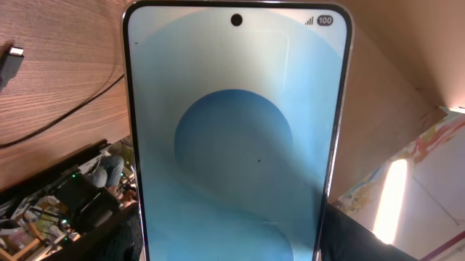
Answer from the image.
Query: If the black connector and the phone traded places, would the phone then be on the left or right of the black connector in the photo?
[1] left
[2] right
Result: [1] left
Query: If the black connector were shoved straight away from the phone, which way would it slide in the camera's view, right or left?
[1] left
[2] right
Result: [1] left
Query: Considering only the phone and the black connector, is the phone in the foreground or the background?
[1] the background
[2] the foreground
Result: [2] the foreground
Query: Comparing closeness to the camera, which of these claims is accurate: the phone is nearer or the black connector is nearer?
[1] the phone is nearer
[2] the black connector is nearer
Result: [1] the phone is nearer
